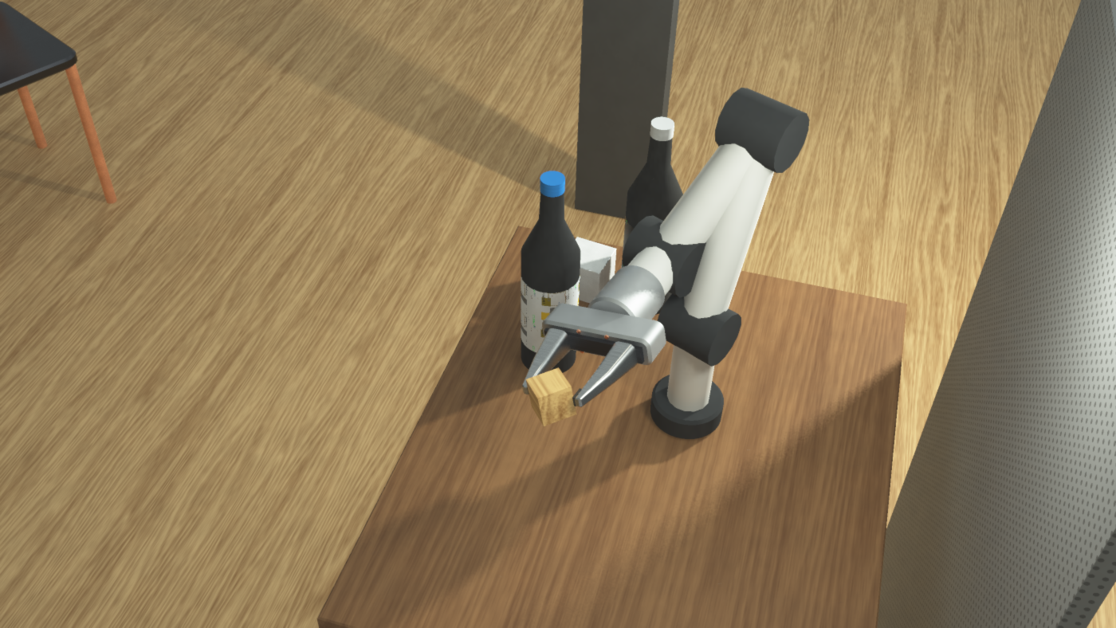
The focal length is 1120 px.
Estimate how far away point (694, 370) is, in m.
1.38
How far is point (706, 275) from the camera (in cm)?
131.0
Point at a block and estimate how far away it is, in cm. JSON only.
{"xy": [551, 397], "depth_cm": 111.6}
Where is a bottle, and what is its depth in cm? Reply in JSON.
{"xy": [548, 269], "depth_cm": 139.6}
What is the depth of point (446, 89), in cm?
361.1
